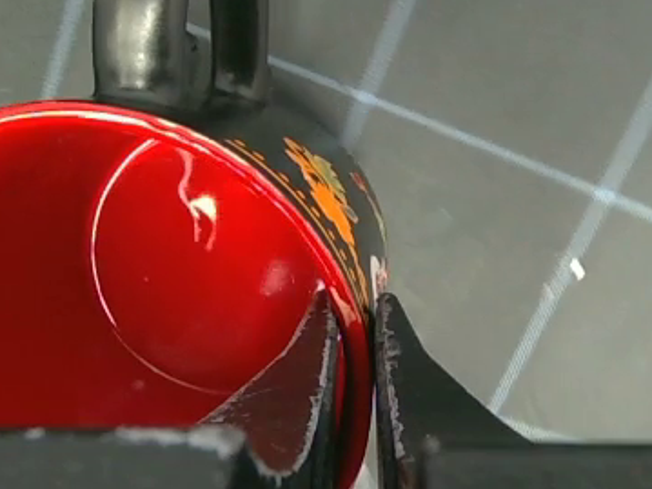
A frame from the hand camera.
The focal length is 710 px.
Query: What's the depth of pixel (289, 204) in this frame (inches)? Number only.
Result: 4.6
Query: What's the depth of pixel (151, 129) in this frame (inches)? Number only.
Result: 4.6
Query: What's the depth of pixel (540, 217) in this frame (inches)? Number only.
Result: 11.0
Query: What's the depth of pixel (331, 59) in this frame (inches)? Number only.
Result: 10.0
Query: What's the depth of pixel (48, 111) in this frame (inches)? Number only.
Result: 4.7
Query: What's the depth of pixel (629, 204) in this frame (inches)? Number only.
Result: 11.0
